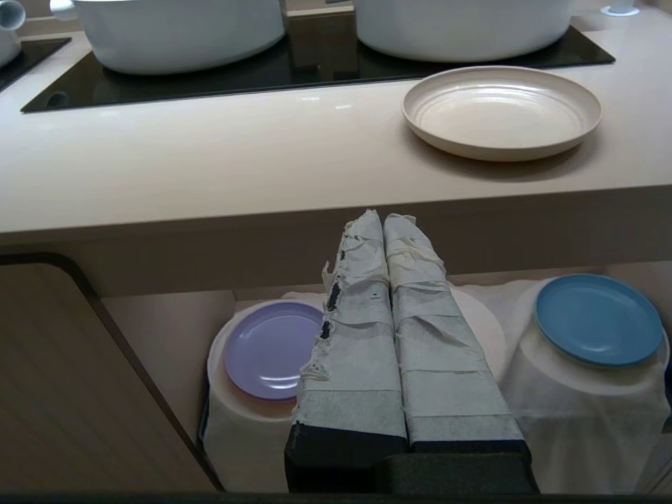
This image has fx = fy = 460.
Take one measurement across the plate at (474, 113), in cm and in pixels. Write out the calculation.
Actual span ~ 19.6 cm
Edges: (403, 113), (601, 113)
Apparent span = 601 - 403 = 198 px
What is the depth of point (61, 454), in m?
0.732
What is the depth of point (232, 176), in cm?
46.0
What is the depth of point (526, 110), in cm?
51.8
